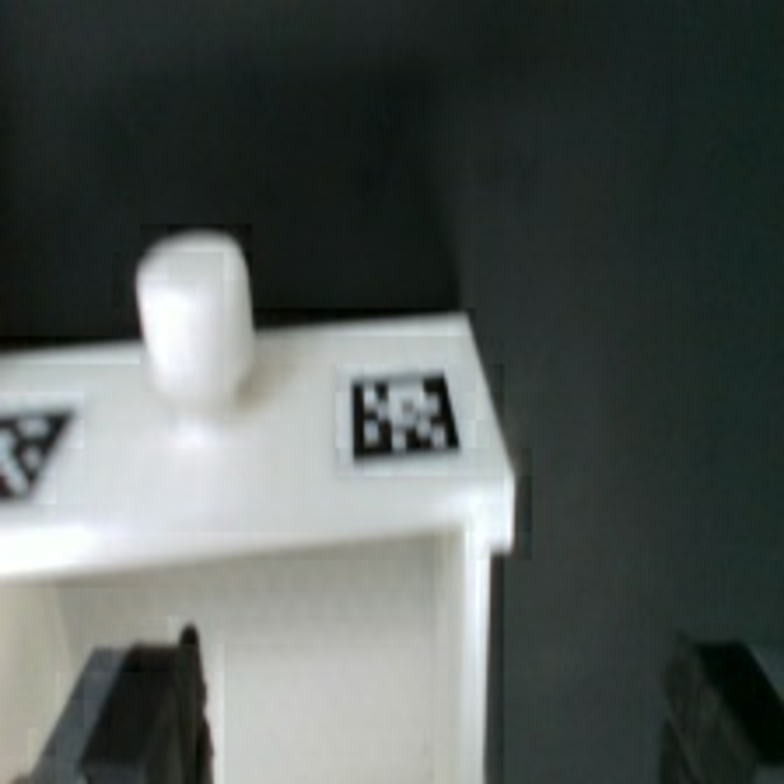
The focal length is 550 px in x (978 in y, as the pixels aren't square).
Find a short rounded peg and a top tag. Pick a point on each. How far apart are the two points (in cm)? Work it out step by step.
Short rounded peg: at (194, 316), depth ≈ 9.2 cm
Top tag: at (411, 414), depth ≈ 10.5 cm
Offset in the image plane ≈ 3.8 cm
Depth offset = 10.5 - 9.2 = 1.3 cm
Total distance = √(offset in the image plane² + depth offset²) = √(3.8² + 1.3²) = 4.0 cm
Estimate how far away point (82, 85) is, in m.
0.113
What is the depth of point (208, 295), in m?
0.093
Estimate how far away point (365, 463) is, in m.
0.097
